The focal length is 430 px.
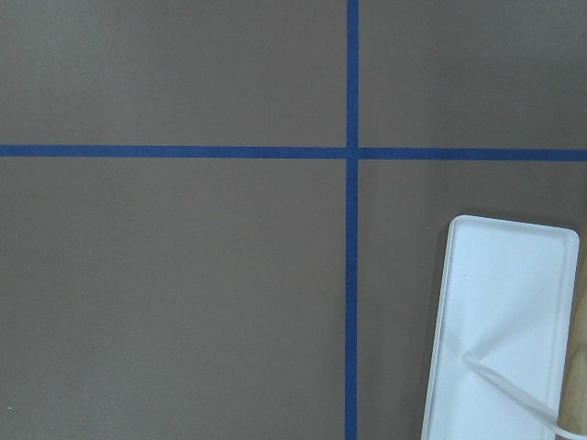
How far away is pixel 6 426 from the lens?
0.359 m

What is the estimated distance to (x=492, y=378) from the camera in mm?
343

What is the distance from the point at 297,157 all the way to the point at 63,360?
0.262 metres

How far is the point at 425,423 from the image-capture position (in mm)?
351

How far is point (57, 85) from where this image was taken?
0.365m

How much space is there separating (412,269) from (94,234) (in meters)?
0.271

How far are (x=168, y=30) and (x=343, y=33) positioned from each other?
0.150m

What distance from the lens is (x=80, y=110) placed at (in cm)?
36.4

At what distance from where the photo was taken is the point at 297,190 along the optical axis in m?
0.361

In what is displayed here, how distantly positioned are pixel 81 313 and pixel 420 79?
35.0 cm

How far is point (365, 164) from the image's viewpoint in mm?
361

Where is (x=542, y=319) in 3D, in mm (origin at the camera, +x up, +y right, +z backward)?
(-80, 206, -352)

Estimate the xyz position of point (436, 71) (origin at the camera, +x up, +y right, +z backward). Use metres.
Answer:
(0.129, 0.121, -0.362)

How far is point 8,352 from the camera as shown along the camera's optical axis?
36.0 centimetres

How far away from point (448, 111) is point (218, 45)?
0.204 meters

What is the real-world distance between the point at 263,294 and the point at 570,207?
0.268m

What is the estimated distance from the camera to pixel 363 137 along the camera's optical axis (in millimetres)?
362

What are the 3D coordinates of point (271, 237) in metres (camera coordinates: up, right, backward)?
(-0.013, -0.019, -0.361)
